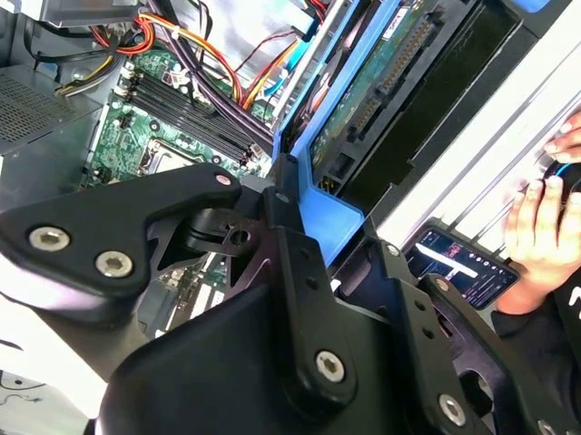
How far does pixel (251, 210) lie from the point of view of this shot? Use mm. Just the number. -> 112
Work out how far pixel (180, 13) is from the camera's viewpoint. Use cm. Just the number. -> 34
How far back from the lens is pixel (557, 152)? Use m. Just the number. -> 0.39
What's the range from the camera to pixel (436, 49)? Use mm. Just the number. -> 113
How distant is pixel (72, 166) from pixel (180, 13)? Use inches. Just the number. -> 8
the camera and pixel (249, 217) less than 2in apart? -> no
